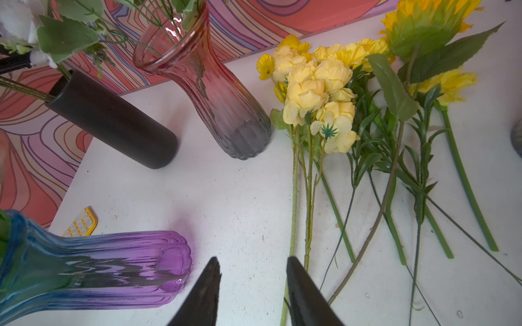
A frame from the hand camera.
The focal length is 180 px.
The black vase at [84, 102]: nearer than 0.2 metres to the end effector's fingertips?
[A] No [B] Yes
[A] No
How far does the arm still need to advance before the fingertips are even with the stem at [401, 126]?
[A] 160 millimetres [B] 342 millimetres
[A] 160 millimetres
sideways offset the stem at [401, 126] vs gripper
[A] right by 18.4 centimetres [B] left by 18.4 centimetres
[A] right by 18.4 centimetres
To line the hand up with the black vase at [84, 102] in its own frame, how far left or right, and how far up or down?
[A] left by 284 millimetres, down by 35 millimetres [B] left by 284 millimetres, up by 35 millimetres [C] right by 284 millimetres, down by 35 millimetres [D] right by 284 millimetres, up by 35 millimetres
[B] left by 284 millimetres, up by 35 millimetres
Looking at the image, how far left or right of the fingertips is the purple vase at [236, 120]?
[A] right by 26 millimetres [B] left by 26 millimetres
[B] left by 26 millimetres
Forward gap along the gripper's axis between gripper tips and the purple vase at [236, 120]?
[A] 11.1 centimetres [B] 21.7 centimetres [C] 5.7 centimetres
[B] 21.7 centimetres
